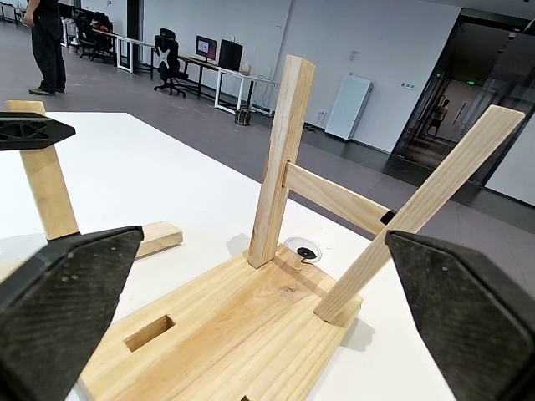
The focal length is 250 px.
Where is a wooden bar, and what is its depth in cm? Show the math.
Pixel: (340, 200)
Endpoints: (285, 173), (379, 220)
Size in pixels = √((379 - 285)² + (220 - 173)²) = 105 px
True size ≈ 10.3 cm
Distance = focal length · true size / size in pixels = 250 · 10.3 / 105 = 24.5 cm
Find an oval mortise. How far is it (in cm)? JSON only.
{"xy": [164, 323], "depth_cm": 21.2}
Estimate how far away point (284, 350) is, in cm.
21.2
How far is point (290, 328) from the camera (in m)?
0.232
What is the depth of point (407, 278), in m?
0.083
